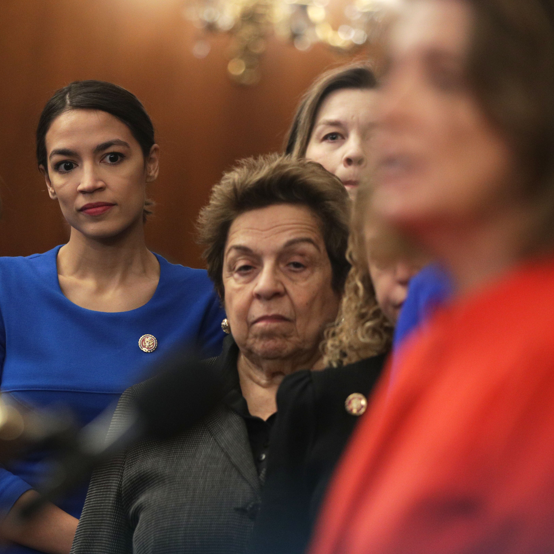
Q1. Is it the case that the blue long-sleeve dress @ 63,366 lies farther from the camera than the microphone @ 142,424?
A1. Yes

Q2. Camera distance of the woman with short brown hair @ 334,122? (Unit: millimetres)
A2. ~2097 mm

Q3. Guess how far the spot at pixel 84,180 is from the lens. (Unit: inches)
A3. ~79.3 in

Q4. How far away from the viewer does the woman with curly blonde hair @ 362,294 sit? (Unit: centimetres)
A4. ~167.4 cm

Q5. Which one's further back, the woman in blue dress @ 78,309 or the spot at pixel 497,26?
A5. The woman in blue dress @ 78,309

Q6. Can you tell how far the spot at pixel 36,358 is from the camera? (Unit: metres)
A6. ~1.978 m

